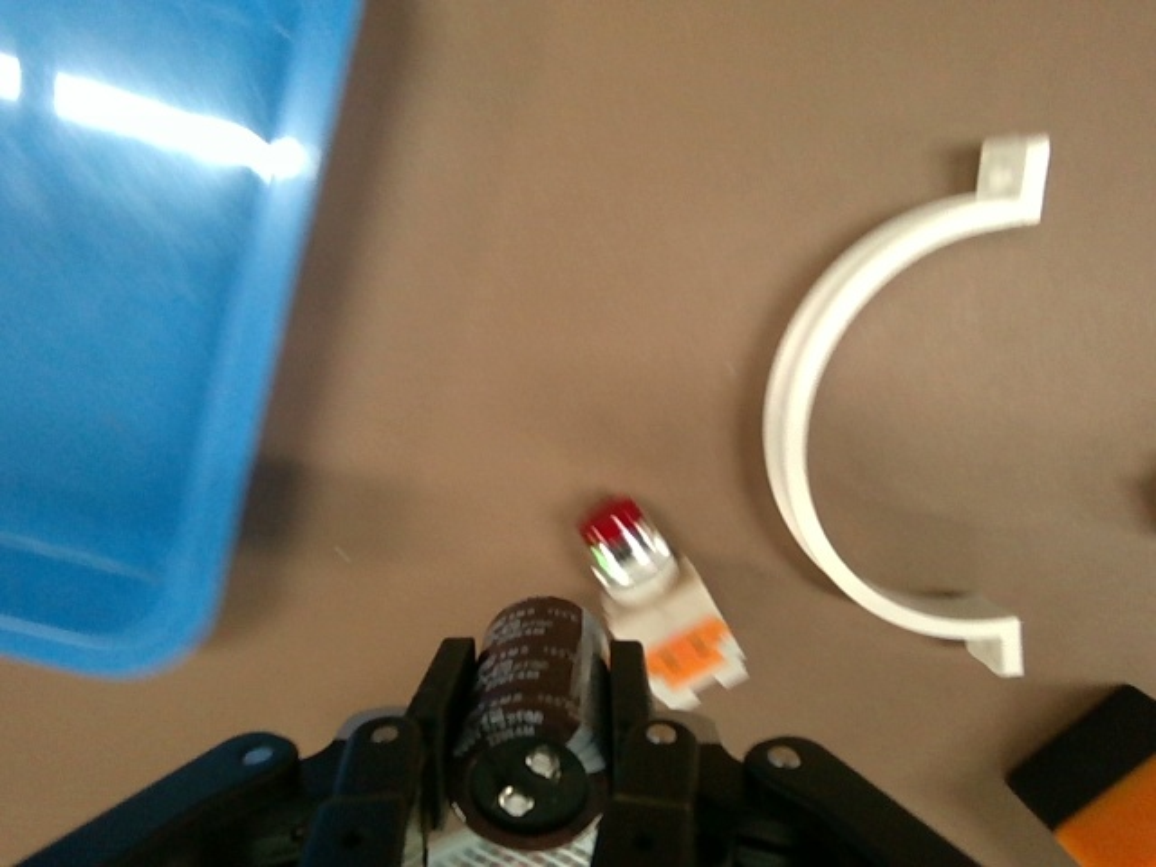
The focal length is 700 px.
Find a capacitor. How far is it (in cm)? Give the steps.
Location: (528, 786)
Endpoints: (463, 724), (604, 724)
Apparent size = 604 - 463 = 141 px
Real size ≈ 2.6 cm
Distance from the camera = focal length * real size / apparent size = 700 * 2.6 / 141 = 12.9 cm
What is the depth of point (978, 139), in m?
0.24
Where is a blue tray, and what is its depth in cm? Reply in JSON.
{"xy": [167, 125], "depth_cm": 22.4}
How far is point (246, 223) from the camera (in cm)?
23.2
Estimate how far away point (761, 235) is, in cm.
24.7
